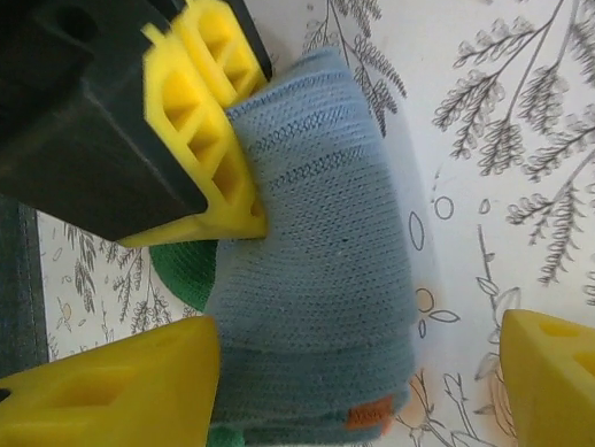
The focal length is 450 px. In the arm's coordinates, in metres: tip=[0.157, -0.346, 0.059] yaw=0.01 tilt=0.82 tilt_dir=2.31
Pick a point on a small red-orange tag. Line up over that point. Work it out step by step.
Small red-orange tag: pixel (368, 415)
Going straight down, the gripper lands at: (394, 322)
Error right in the picture: about -0.006 m
Error up in the picture: about -0.021 m
Picture right, in the arm's axes = (cos(yaw), sin(yaw)) = (cos(0.01), sin(0.01)) = (1.000, 0.010)
Picture up, in the arm's axes = (-sin(yaw), cos(yaw)) = (-0.010, 1.000)
Move = error right * picture right + error up * picture up = -0.006 * (1.000, 0.010) + (-0.021) * (-0.010, 1.000) = (-0.006, -0.021) m
New position = tip + move = (0.157, -0.346) + (-0.006, -0.021) = (0.151, -0.367) m
Distance to move = sqrt((-0.006)^2 + (-0.021)^2) = 0.022 m
Lined up already (within 0.02 m)? 0.022 >= 0.02, so no
